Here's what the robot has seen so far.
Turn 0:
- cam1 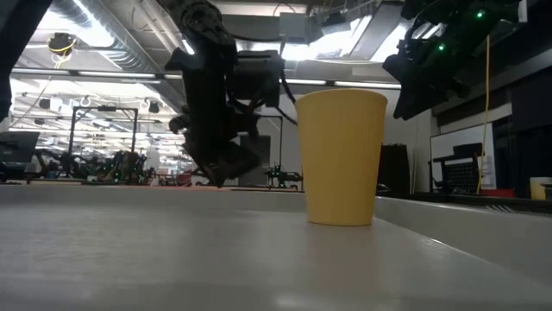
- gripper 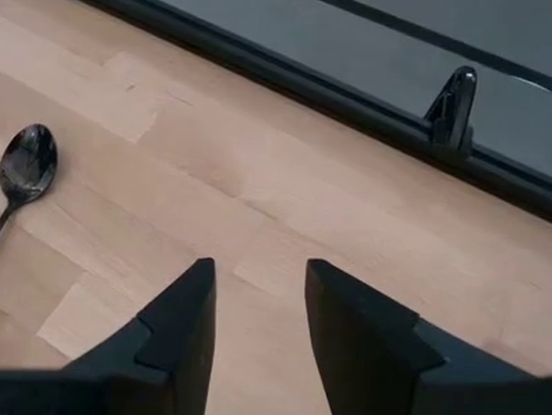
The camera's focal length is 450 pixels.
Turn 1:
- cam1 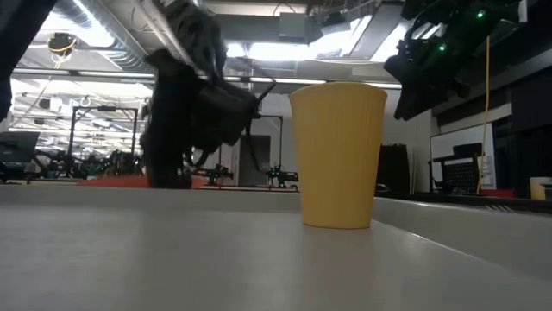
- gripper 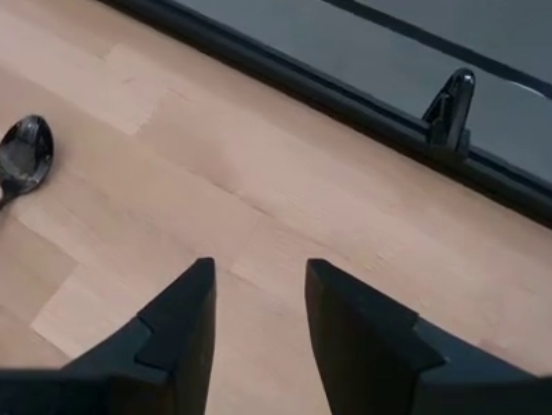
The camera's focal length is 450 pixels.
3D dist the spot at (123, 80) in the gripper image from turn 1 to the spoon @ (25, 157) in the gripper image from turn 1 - 0.10 m
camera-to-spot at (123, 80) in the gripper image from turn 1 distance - 0.34 m
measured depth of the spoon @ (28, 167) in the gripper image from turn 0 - 0.28 m
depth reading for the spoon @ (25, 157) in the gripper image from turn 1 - 0.28 m
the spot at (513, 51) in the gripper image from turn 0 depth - 1.44 m
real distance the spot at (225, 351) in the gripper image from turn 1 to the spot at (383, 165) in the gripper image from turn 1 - 0.18 m
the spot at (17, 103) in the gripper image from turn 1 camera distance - 0.31 m
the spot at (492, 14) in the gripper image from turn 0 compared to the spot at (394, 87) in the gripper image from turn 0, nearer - The spot at (394, 87) in the gripper image from turn 0
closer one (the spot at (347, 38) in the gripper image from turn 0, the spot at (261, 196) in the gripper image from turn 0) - The spot at (261, 196) in the gripper image from turn 0
